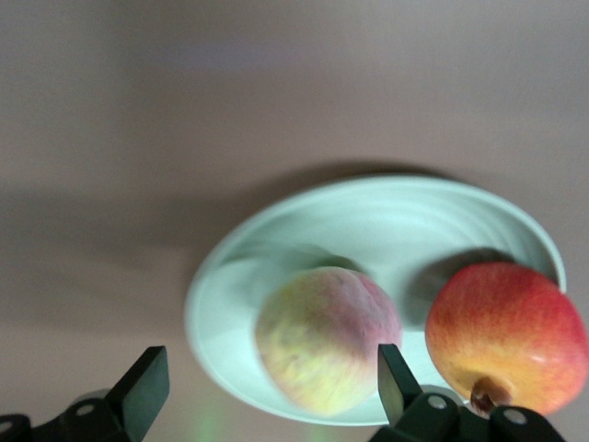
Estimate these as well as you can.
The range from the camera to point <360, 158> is 18 cm.
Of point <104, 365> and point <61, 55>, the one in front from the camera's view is point <61, 55>.
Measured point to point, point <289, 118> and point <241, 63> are 3 cm apart.
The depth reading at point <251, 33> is 15 cm.
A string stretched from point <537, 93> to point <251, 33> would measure 13 cm.
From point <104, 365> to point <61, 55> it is 24 cm.
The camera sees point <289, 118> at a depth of 17 cm.
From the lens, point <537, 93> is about 16 cm away.
